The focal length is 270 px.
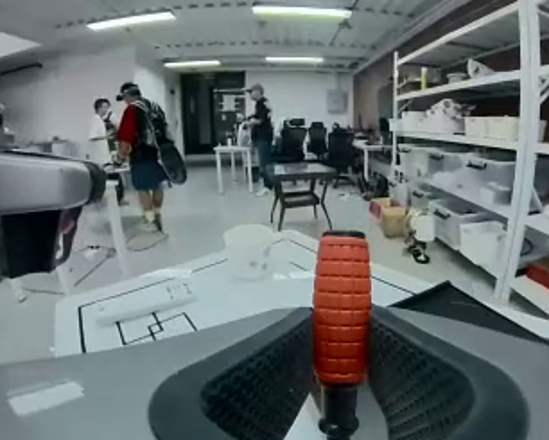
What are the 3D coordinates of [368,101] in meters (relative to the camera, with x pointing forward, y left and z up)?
(4.698, -1.782, 2.299)

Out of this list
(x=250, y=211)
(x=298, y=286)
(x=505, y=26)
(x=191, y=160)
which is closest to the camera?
(x=298, y=286)

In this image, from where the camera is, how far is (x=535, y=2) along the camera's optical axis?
71.5 cm

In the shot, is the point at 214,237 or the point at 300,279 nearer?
the point at 300,279

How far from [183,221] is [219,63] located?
11.898ft

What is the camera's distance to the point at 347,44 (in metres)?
4.605

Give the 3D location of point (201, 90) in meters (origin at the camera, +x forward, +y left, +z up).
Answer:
(5.468, 1.656, 2.687)

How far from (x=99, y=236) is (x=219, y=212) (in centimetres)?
144.2

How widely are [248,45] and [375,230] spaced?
4.467 meters

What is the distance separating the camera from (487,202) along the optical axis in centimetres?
141.3

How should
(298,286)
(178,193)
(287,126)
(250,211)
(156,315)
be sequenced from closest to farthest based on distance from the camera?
1. (156,315)
2. (298,286)
3. (250,211)
4. (178,193)
5. (287,126)

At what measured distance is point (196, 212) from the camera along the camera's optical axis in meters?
3.649

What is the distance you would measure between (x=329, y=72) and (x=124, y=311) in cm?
553.2

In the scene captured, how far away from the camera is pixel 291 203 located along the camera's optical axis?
106.47 inches

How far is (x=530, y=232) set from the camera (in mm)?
1469

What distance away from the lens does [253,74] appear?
5015 millimetres

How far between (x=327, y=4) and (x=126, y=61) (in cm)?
379.0

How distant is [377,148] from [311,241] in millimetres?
3826

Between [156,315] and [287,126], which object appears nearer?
[156,315]

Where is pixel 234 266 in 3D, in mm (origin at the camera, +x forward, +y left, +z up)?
(567, 82, -94)

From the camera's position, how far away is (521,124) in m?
1.049

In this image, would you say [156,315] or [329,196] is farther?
[329,196]

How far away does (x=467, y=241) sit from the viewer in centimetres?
161.0
